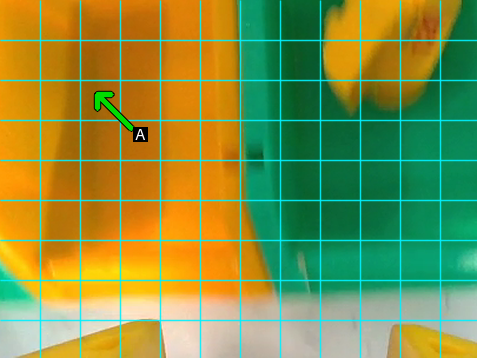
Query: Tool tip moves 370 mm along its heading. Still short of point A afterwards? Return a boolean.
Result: False
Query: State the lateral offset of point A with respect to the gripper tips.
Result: Left by 108 mm
